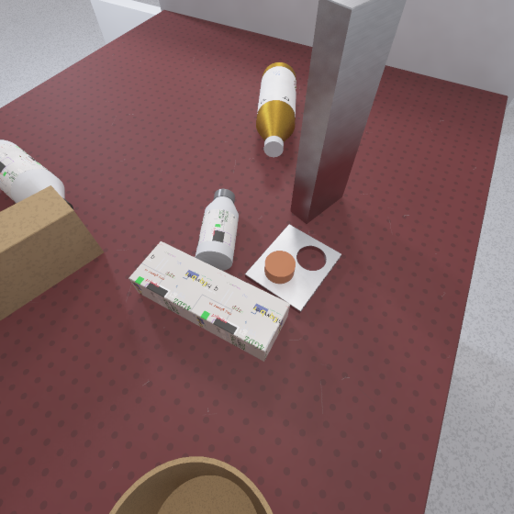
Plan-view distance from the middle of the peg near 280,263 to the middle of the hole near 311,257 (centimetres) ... 4.7
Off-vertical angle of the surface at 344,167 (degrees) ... 0
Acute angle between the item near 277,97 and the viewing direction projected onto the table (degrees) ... 4
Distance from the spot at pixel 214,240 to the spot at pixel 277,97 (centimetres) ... 28.4
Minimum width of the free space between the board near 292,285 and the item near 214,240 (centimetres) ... 2.0
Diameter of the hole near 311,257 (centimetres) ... 3.9
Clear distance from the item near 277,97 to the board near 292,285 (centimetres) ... 12.9
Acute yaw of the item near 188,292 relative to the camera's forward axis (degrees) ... 62
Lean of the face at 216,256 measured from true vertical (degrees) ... 1
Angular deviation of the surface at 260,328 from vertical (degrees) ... 90
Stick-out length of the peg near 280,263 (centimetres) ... 1.8
